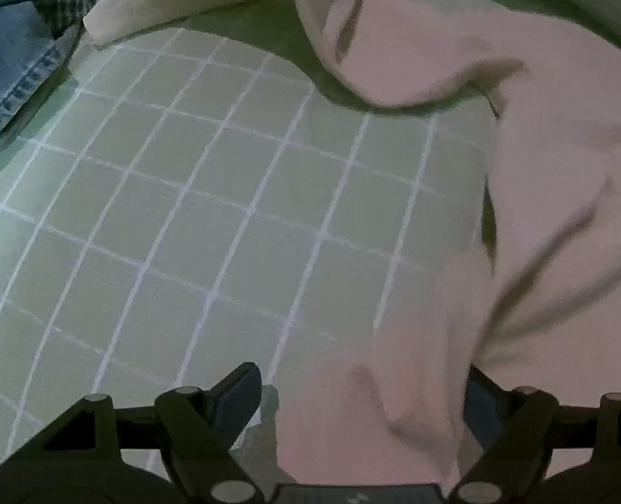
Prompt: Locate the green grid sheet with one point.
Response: 178,213

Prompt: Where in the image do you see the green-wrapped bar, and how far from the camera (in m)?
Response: no green-wrapped bar visible

